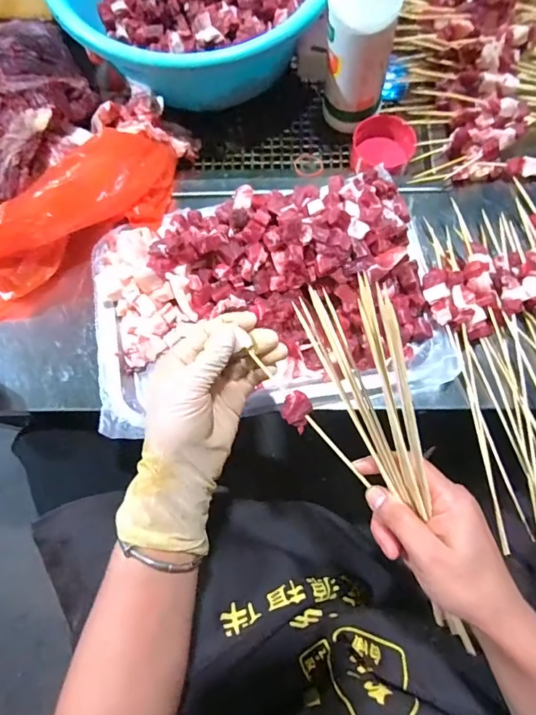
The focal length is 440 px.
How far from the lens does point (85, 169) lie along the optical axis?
1.300 feet

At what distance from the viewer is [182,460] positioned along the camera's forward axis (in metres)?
0.29

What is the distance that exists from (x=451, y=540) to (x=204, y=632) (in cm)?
25.6

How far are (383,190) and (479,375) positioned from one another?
199 mm

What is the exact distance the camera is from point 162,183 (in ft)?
1.52

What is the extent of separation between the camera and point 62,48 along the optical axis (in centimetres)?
45.1

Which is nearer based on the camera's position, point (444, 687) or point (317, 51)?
point (444, 687)

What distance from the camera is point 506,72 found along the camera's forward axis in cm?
43.7

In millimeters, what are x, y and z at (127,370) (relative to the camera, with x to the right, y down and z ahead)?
(-130, 13, 410)

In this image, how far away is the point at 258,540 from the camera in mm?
487

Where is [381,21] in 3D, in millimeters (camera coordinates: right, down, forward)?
(100, -294, 398)

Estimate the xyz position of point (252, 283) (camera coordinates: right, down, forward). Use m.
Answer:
(-0.014, -0.066, 0.405)

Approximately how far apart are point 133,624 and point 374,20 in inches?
20.29

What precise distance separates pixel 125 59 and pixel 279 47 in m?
0.15

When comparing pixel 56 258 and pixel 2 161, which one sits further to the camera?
pixel 56 258

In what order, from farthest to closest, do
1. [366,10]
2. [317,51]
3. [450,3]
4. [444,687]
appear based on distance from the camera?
[317,51], [450,3], [366,10], [444,687]

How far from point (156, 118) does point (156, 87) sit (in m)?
0.04

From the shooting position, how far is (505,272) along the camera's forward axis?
0.40m

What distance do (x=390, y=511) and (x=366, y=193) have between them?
278 mm

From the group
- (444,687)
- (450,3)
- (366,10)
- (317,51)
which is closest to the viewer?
(444,687)

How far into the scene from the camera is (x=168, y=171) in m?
0.47

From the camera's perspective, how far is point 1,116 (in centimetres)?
39.9

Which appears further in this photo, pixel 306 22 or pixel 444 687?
pixel 306 22
